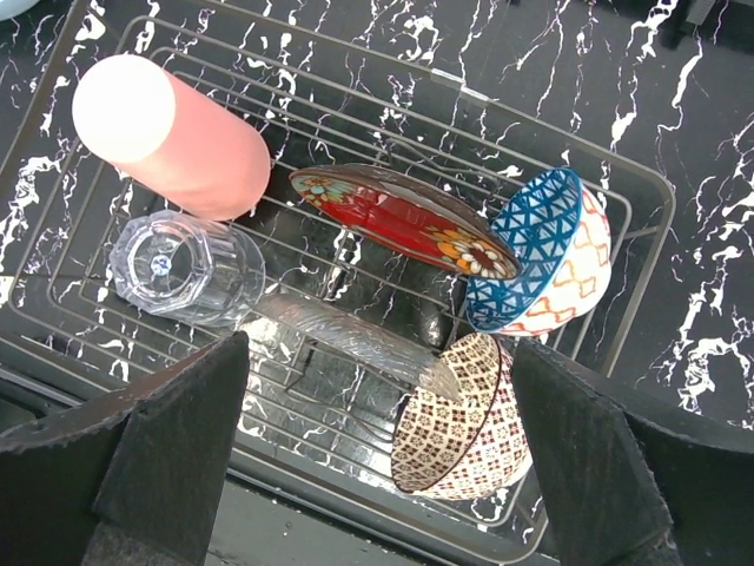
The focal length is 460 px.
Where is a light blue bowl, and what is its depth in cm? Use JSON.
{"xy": [537, 223], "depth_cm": 29.2}
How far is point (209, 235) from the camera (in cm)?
29.9
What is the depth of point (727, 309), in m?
0.37
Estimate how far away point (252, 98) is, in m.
0.41
